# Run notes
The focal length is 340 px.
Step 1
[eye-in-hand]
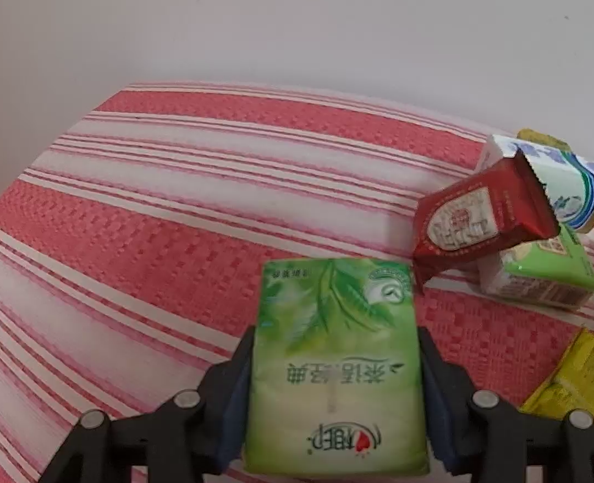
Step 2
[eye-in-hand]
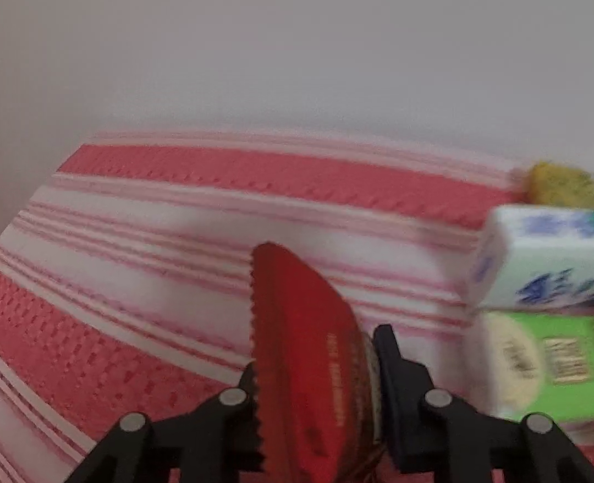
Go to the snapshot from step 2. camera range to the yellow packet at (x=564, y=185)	163 millimeters
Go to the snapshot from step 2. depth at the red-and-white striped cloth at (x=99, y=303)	154 millimeters
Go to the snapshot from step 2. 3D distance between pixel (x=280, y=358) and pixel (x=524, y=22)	242 millimeters
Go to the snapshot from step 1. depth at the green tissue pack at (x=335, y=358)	90 millimeters
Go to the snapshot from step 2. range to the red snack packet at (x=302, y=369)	65 millimeters
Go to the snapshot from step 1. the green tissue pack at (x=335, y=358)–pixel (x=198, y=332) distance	76 millimeters
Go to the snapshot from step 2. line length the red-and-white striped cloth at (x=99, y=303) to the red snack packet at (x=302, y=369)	138 millimeters
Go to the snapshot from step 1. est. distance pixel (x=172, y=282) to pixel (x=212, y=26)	289 millimeters
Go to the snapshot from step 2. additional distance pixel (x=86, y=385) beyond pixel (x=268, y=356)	62 millimeters
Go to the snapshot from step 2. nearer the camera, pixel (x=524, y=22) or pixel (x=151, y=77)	pixel (x=524, y=22)
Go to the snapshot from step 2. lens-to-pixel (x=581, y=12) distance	124 millimeters
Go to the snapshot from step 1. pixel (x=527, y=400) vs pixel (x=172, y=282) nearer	pixel (x=527, y=400)
